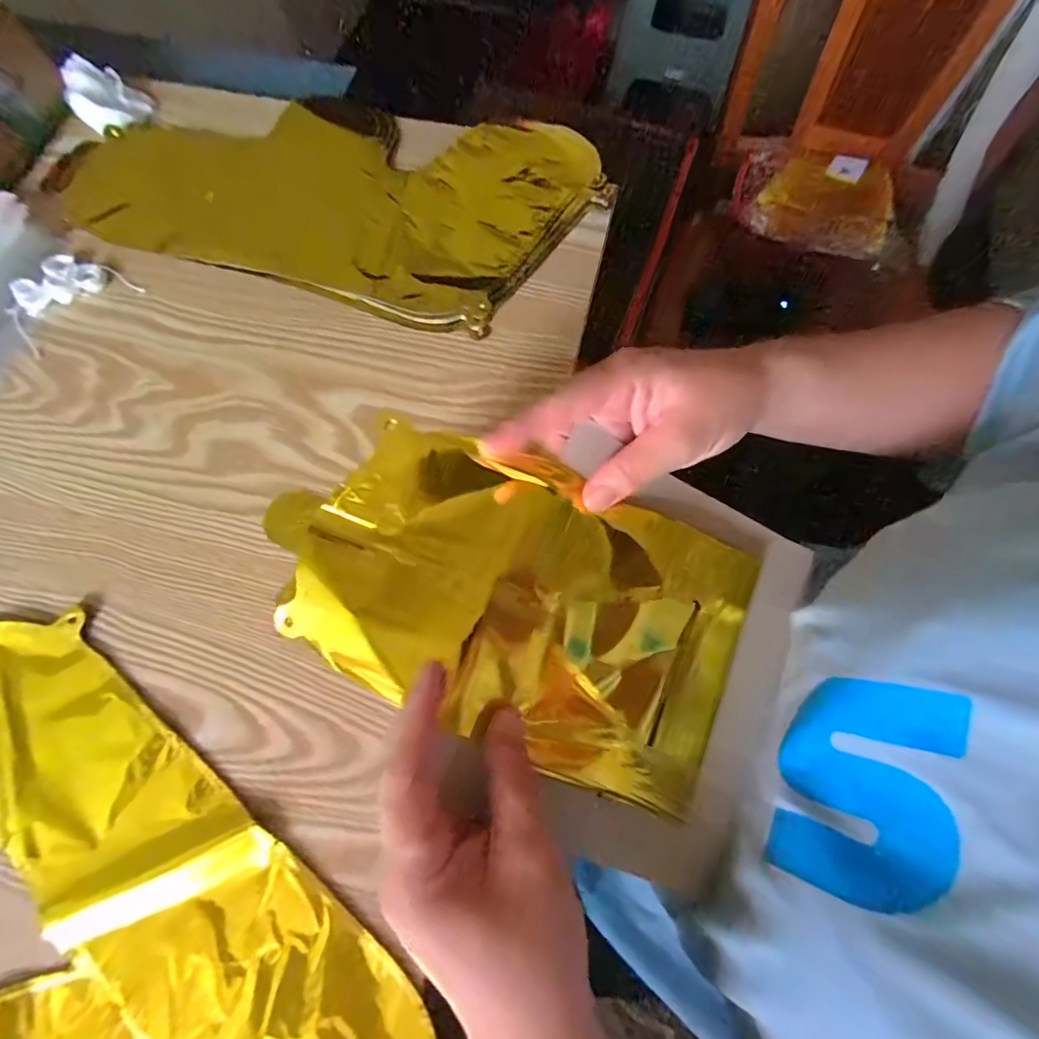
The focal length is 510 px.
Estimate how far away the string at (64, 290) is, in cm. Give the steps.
Edges: (11, 335), (120, 271)
Real size ≈ 9.8 cm
Size in the image = √((120 − 11)² + (335 − 271)²) = 126 px
Depth = focal length × real size / size in the image = 510 × 9.8 / 126 = 39.7 cm
